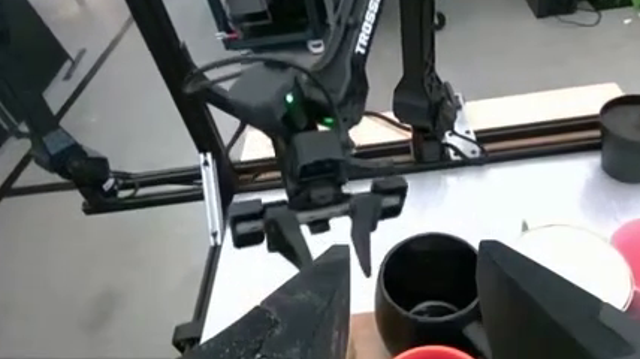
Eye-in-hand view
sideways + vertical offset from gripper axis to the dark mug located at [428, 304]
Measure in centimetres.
5.1 right, then 21.8 down
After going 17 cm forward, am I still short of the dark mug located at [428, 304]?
Yes.
